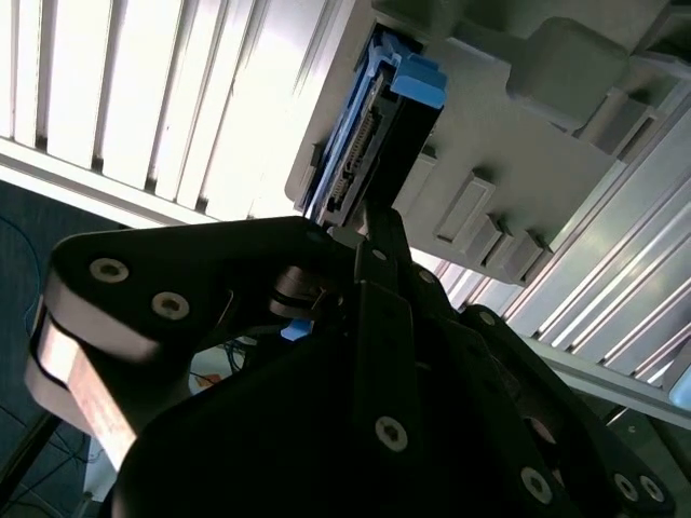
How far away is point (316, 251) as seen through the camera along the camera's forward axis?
115 mm

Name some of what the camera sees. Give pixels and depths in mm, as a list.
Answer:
- disk [378,150]: 146 mm

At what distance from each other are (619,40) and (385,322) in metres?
0.272

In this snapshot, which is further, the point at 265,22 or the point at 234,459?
the point at 265,22

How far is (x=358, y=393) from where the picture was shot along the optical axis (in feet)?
0.230

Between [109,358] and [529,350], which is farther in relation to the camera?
[529,350]

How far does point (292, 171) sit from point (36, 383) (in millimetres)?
238

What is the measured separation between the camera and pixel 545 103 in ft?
0.478

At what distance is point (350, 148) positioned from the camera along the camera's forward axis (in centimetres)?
15.0

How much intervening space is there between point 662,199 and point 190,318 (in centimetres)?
36.4

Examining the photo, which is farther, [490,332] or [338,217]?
[338,217]

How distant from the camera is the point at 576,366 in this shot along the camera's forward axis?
41.6 cm

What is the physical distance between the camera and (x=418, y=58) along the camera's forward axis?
0.434ft

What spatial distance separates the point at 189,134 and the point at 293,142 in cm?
7.4

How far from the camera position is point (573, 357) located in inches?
16.13

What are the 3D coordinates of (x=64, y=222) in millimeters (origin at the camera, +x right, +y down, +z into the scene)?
(-862, -104, 1301)

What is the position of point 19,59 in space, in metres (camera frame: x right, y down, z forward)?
(-0.213, -0.129, 0.278)

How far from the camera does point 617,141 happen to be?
0.882 ft
